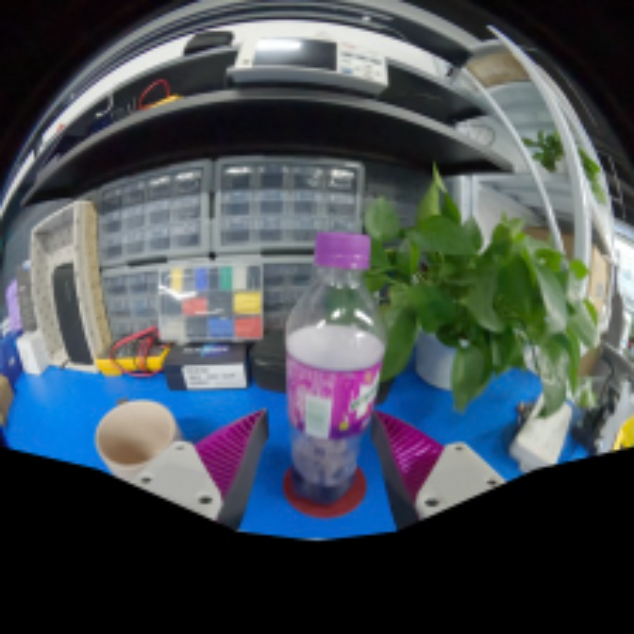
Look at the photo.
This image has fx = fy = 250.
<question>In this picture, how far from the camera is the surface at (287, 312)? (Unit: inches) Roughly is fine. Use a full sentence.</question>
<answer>The camera is separated from the surface at (287, 312) by 19 in.</answer>
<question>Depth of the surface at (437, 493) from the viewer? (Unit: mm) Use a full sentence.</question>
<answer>Seen from the camera, the surface at (437, 493) lies at a depth of 62 mm.</answer>
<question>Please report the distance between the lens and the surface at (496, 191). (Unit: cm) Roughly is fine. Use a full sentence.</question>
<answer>The surface at (496, 191) lies at roughly 66 cm from the camera.</answer>
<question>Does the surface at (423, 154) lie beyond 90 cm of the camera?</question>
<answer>Nope.</answer>
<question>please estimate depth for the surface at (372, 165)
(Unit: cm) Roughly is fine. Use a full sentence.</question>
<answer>Along the camera's viewing axis, the surface at (372, 165) is 55 cm out.</answer>
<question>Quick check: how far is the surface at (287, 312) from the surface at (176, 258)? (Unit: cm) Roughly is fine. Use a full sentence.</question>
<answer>The surface at (287, 312) and the surface at (176, 258) sit about 24 cm from each other.</answer>
